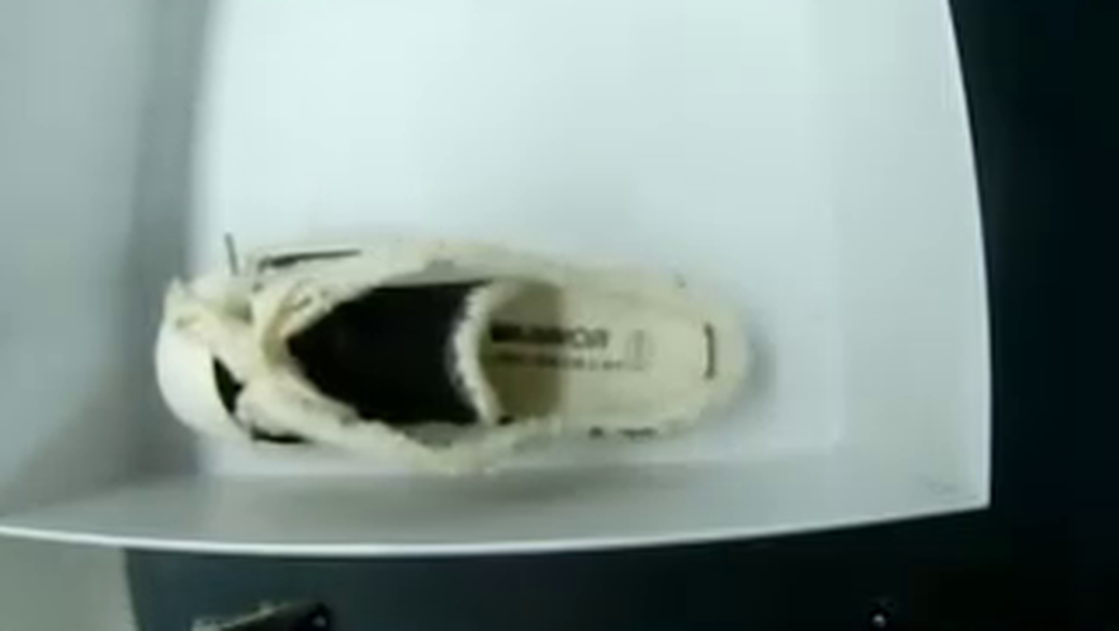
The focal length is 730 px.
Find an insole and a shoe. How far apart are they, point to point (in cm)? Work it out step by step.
Insole: at (587, 358), depth ≈ 32.1 cm
Shoe: at (431, 358), depth ≈ 30.2 cm
Difference across the image ≈ 6.5 cm
Depth difference = 32.1 − 30.2 = 1.9 cm
Straight-line distance = √(difference across the image² + depth difference²) = √(6.5² + 1.9²) = 6.8 cm
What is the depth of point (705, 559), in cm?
34.6
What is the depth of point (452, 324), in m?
0.296
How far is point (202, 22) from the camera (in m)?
0.338
